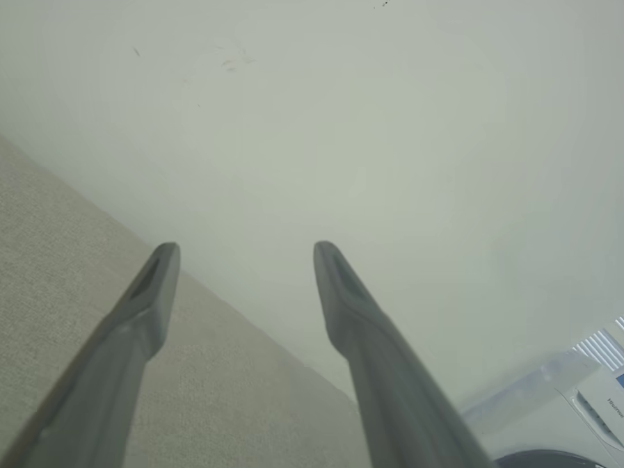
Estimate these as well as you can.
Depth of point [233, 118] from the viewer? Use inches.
21.8 in, roughly.

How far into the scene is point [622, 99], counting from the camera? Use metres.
That's 0.769 m.

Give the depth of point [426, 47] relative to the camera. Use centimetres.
The camera is 60.6 cm from point [426, 47].

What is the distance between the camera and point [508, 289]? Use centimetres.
Depth: 95.1 cm.

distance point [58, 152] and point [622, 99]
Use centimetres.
That's roughly 110.1 cm.

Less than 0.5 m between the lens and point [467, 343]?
No

